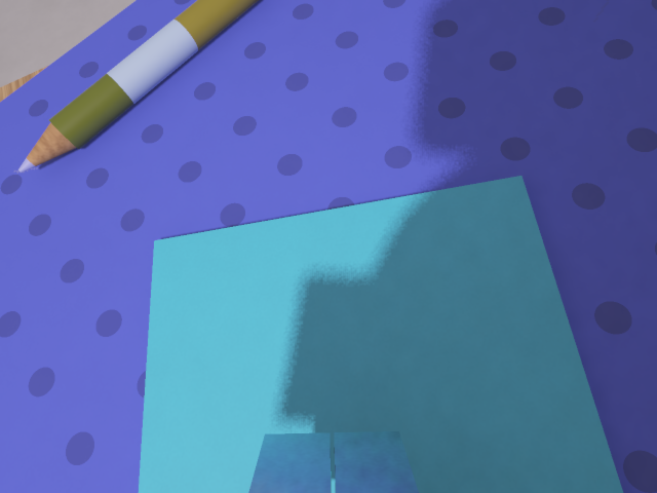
> Find out if the tile near (x=372, y=347) is farther than 6 in from the camera
True or false?
False
> What's the z-distance of the marker near (x=133, y=78) from the camera (inches)? No need to be exact. Digits only.
6
> Judge whether point (x=655, y=243) lies more than 6.4 in away from the camera. True or false?
False
> Point (x=536, y=203) and the tile near (x=372, y=347): distance (inches)? No need to be exact. Digits only.
2
> Depth to point (x=581, y=359), please. Answer in inches. No need to be exact. Digits only.
4
> Which of these is closer to the viewer: point (x=357, y=262) or point (x=99, y=173)?
point (x=357, y=262)
